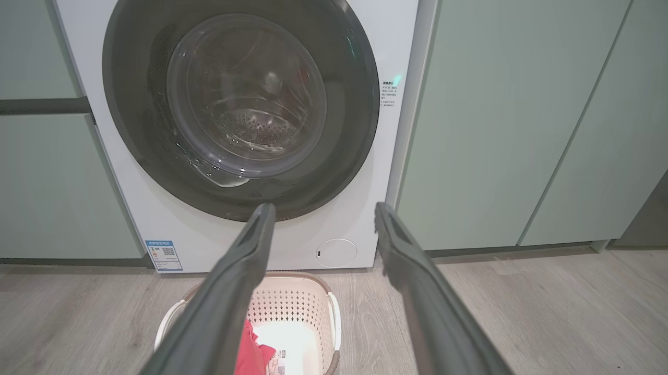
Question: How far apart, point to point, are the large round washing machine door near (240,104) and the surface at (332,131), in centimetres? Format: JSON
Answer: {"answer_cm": 19.0}

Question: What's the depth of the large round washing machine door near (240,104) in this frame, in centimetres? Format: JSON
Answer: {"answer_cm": 51.1}

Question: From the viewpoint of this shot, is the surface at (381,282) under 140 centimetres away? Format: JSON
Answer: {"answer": true}

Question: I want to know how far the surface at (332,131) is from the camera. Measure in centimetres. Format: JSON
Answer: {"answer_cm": 50.2}

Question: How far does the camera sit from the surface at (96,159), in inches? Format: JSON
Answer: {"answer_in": 20.3}

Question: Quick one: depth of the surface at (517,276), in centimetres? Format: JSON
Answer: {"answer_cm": 78.0}

